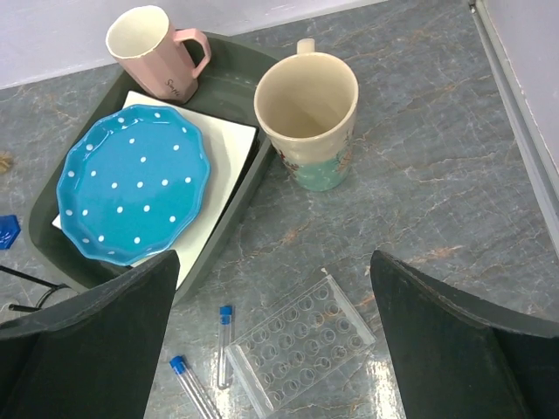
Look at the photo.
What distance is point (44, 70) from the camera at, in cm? 58.5 cm or so.
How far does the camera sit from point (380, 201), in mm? The depth is 394 mm.
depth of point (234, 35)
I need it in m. 0.531 m, roughly.
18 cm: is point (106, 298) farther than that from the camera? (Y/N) N
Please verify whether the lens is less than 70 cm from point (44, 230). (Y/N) Y
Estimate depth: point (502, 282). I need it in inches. Looks like 13.4 in.
